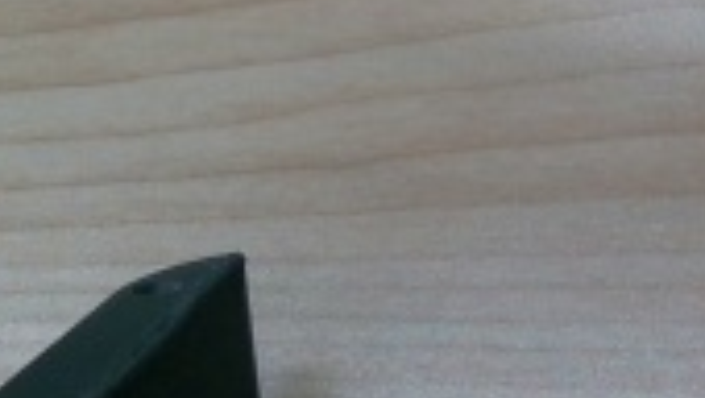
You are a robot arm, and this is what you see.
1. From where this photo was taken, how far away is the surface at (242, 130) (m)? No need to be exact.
0.13 metres.
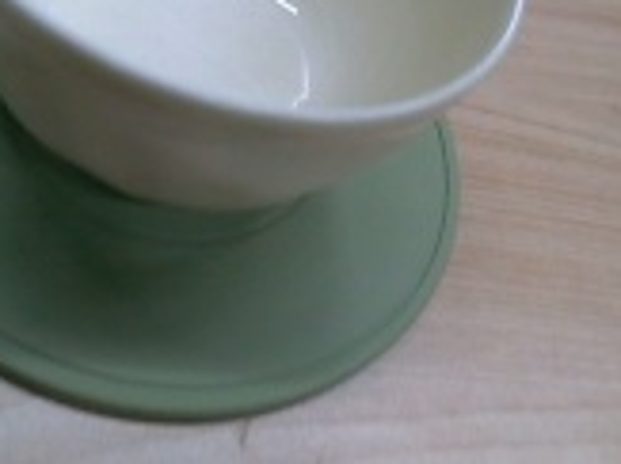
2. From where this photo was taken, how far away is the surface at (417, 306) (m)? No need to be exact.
0.20 metres.
